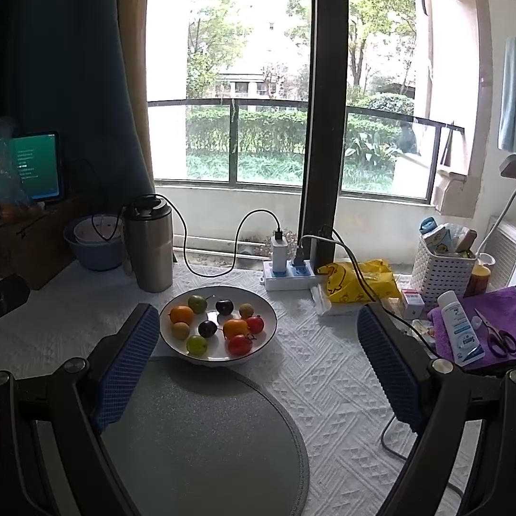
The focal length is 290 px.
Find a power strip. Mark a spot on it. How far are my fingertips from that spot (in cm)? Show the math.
Where the fingertips would meet: pixel (260, 306), depth ≈ 12.9 cm
Power strip: pixel (300, 278), depth ≈ 54.6 cm
Ahead = object depth − fingertip depth = 54.6 − 12.9 = 41.7 cm
Right of the fingertips ≈ 8.0 cm
Down from the fingertips ≈ 6.4 cm
Straight-line distance = √(ahead² + right² + down²) = √(41.7² + 8.0² + 6.4²) = 42.9 cm
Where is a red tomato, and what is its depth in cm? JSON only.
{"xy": [239, 346], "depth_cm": 37.6}
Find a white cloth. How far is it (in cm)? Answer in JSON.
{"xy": [316, 368], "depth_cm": 36.5}
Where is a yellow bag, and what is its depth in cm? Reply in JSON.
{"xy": [343, 286], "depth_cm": 46.7}
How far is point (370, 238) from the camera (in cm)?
190.4
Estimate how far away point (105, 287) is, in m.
0.51
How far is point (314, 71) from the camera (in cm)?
53.8
